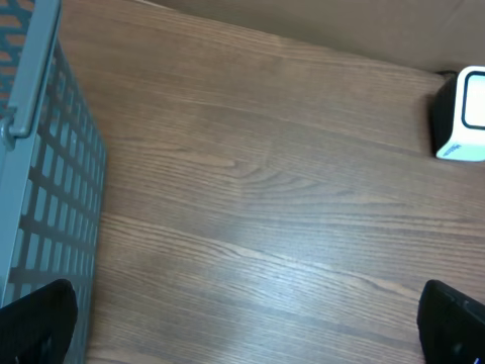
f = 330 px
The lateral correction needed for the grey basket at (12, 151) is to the left.
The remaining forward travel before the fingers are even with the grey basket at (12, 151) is 12.5 centimetres.
